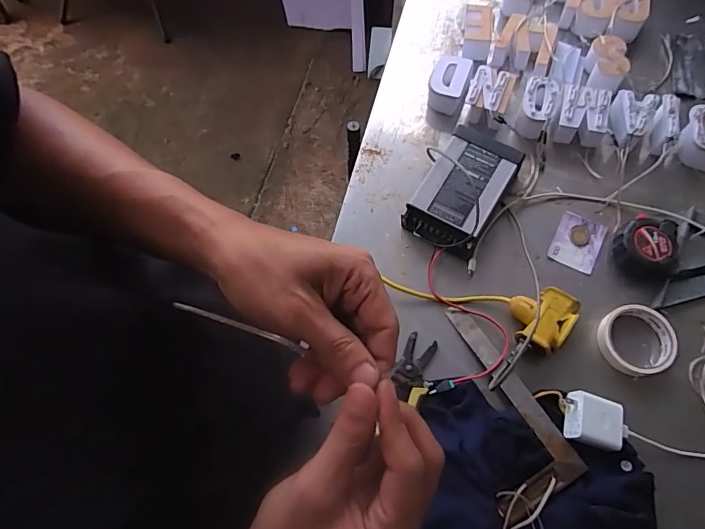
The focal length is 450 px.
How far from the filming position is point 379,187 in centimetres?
70.8

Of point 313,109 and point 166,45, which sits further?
point 166,45

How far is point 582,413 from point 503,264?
0.703 feet

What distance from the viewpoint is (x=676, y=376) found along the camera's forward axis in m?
0.552

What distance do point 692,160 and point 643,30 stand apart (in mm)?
293

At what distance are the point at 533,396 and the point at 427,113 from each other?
47.3 cm

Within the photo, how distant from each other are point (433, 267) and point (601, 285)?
23.8 centimetres

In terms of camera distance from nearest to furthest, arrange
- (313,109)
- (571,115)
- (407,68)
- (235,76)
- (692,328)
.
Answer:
(692,328) → (571,115) → (407,68) → (313,109) → (235,76)

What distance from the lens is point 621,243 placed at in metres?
0.620

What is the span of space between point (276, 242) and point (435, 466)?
151 mm

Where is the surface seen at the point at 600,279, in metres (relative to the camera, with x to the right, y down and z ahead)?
(0.353, 0.022, 0.619)

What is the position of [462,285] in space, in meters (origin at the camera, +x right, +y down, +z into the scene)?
(0.156, 0.029, 0.626)

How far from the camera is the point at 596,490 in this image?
18.88 inches

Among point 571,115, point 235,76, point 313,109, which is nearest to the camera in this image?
point 571,115

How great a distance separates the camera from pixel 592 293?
613 mm

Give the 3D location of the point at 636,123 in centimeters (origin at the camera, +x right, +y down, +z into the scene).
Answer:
(43.7, -21.7, 66.5)

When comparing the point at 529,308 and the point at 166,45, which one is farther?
the point at 166,45

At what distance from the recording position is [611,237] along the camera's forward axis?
63.4cm

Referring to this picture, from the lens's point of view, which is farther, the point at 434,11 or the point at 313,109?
the point at 313,109

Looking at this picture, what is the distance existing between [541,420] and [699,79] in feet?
2.179

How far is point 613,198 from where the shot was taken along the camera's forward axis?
0.665m

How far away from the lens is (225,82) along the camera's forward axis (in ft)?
6.561

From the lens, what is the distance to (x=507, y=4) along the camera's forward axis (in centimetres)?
80.9
